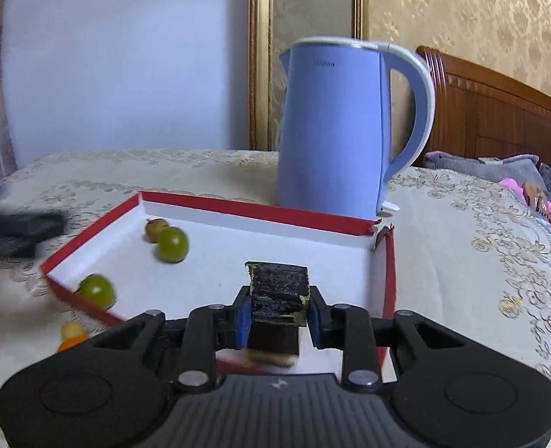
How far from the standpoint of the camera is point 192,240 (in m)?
0.323

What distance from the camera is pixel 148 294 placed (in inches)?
9.70

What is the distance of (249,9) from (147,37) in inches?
16.26

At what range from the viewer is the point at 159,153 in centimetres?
65.9

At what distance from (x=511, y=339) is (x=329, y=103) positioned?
0.314m

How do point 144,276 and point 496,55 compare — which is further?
point 496,55

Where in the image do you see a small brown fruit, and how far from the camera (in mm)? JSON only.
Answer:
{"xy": [155, 229], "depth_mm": 307}

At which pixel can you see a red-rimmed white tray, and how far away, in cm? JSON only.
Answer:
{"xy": [266, 211], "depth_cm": 32.7}

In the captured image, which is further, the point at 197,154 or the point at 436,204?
the point at 197,154

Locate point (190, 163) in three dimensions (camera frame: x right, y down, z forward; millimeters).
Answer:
(-177, -125, 577)

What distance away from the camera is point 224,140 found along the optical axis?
3.530 ft

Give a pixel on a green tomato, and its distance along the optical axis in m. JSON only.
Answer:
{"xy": [171, 245], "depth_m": 0.274}

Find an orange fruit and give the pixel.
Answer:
(72, 340)

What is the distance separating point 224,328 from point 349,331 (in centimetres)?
4.2

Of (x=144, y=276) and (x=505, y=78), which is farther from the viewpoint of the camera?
(x=505, y=78)

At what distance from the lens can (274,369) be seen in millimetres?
175

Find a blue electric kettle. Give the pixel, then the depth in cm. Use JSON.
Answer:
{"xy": [336, 129], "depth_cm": 31.7}

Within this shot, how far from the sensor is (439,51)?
2.824 ft

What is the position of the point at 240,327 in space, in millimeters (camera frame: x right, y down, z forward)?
(-12, 37, 98)

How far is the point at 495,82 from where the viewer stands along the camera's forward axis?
879 mm

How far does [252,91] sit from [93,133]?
710 mm

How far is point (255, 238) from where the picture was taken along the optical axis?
32.7 cm
